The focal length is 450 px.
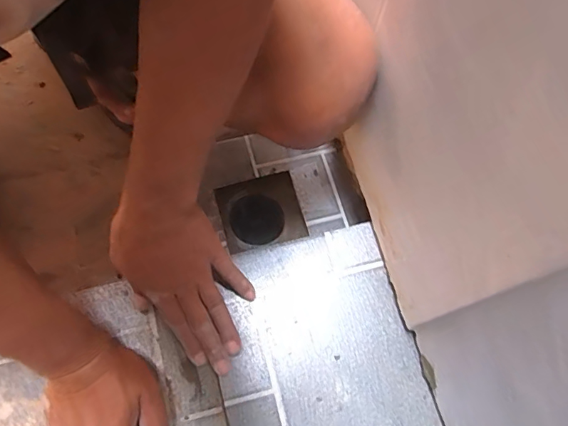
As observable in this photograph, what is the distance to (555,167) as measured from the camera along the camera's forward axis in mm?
249

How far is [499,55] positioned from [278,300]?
0.327m

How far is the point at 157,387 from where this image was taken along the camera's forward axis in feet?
1.387

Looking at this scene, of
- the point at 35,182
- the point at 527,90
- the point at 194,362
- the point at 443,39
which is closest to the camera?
the point at 527,90

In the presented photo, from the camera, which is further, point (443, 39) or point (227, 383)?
point (227, 383)

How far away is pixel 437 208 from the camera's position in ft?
1.231

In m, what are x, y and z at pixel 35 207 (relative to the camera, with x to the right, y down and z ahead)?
(-0.345, -0.008, 0.614)

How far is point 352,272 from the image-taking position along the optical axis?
0.522 meters

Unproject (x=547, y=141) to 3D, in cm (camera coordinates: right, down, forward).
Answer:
(13.9, -3.8, 24.9)

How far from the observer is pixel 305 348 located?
488 mm

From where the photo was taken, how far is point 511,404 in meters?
0.346

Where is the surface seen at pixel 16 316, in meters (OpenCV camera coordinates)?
(-0.201, 0.078, 0.332)

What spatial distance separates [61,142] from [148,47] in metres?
0.386

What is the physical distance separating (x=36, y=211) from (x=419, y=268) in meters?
0.506

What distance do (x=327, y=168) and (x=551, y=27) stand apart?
0.437 m

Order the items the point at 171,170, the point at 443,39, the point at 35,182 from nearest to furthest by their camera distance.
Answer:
the point at 443,39 → the point at 171,170 → the point at 35,182

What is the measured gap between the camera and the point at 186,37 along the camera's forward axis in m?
0.314

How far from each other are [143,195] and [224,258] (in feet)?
0.398

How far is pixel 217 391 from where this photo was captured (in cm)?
46.6

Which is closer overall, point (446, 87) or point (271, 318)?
point (446, 87)

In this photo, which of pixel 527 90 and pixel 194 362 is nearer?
pixel 527 90

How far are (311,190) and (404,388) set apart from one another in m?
0.284

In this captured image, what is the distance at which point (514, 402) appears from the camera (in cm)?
34.2
